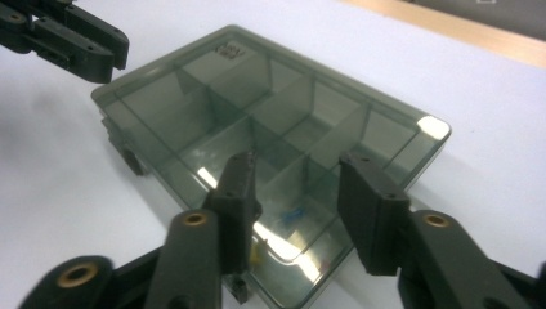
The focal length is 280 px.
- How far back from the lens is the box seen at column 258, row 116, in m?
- Roughly 0.185 m from the viewpoint.
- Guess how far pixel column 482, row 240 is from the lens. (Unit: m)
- Maybe 0.161 m.
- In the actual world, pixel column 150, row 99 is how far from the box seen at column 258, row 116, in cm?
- Somewhere around 10.2 cm.
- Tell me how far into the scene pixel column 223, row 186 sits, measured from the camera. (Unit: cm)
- Pixel column 223, row 186 sits about 7.9 cm away.
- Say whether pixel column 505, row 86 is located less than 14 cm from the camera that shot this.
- No.
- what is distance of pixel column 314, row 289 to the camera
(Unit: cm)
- Depth: 11.1 cm.
